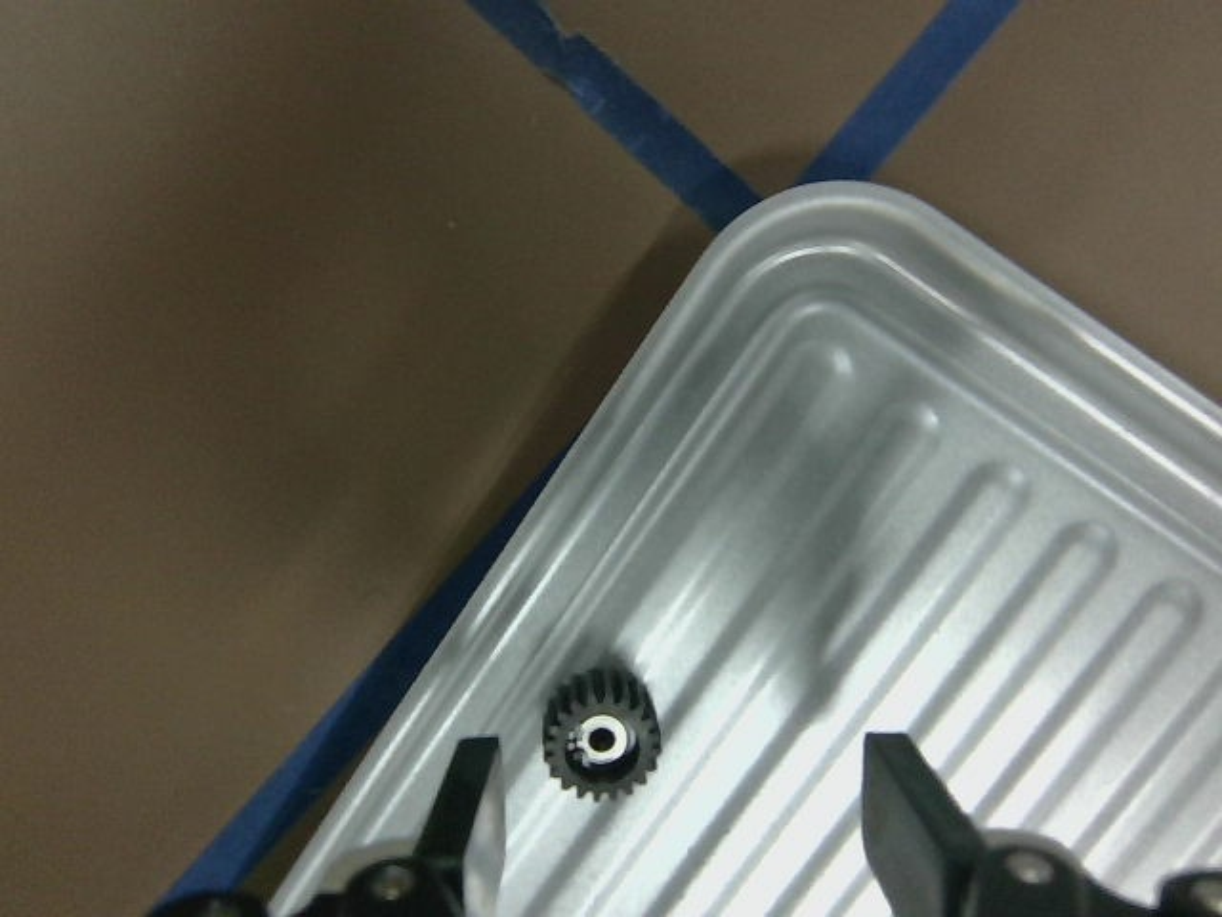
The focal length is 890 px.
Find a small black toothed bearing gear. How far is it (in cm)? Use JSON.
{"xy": [600, 721], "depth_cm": 16.0}
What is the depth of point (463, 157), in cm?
16.2
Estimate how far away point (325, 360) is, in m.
0.166
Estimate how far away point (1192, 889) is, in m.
0.101
